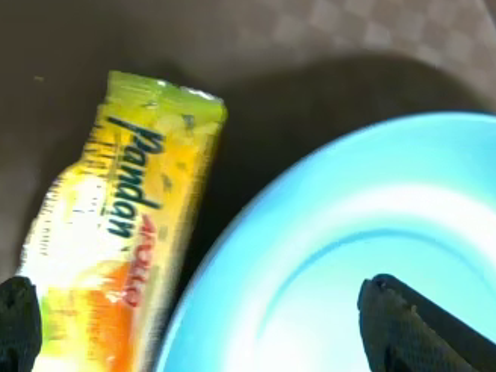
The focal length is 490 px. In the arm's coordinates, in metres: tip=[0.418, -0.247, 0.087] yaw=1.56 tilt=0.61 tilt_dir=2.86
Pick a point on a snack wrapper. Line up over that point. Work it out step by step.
Snack wrapper: pixel (105, 247)
Where the gripper would land: (153, 253)
Error right in the image ≈ -0.016 m
Error up in the image ≈ 0.003 m
Image right, in the arm's axes = (cos(yaw), sin(yaw)) = (cos(1.56), sin(1.56)) = (0.011, 1.000)
Image up, in the arm's axes = (-sin(yaw), cos(yaw)) = (-1.000, 0.011)
Move = error right × image right + error up × image up = -0.016 × (0.011, 1.000) + 0.003 × (-1.000, 0.011) = (-0.003, -0.016) m
New position = tip + move = (0.418, -0.247) + (-0.003, -0.016) = (0.415, -0.263) m
Length of the move = √((-0.003)² + (-0.016)²) = 0.016 m
Lined up before moving (within 0.02 m)? 0.016 < 0.02, so yes
